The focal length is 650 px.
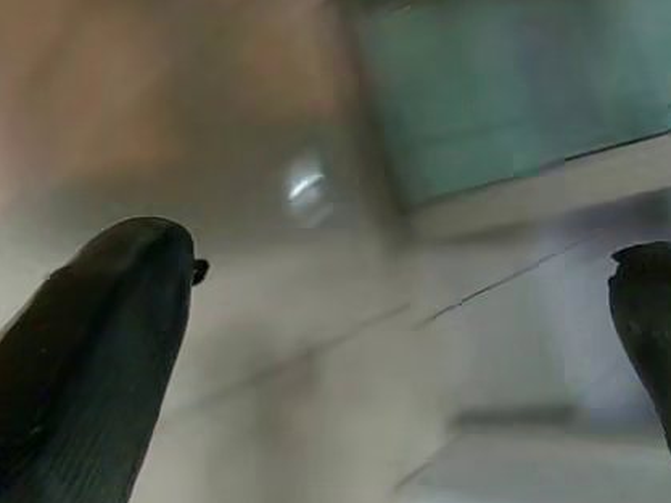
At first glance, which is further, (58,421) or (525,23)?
(525,23)

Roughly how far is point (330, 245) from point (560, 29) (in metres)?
0.505

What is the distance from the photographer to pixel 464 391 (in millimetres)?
925

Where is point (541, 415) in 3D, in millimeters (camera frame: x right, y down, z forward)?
(298, 236, 955)

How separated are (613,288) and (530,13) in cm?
97.1

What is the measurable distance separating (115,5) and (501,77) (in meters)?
0.546

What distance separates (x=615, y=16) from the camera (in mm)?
1008

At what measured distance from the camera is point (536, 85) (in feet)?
3.138

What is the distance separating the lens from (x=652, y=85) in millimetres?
1030

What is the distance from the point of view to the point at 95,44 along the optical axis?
0.801 metres

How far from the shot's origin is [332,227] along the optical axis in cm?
85.2

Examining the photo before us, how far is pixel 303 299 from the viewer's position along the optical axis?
32.53 inches

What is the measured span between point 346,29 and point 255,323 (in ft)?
1.386

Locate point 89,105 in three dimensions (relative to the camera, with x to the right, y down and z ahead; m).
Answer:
(-0.302, -0.181, 0.799)

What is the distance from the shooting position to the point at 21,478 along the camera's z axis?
5.9cm

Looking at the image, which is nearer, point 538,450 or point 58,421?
point 58,421

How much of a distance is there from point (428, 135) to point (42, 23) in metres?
0.537

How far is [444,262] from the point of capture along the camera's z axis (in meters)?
0.920

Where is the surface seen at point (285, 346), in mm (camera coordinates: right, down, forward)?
(-60, 115, 815)

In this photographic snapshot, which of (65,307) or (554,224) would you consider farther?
(554,224)

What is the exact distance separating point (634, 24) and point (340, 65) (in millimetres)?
495
